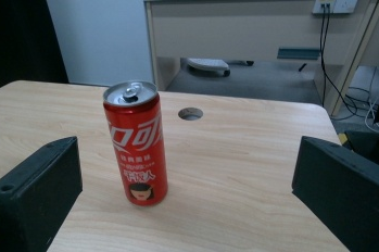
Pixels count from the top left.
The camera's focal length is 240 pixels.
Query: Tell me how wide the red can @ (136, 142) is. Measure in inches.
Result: 2.1 in
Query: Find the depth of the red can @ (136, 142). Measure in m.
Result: 0.234 m
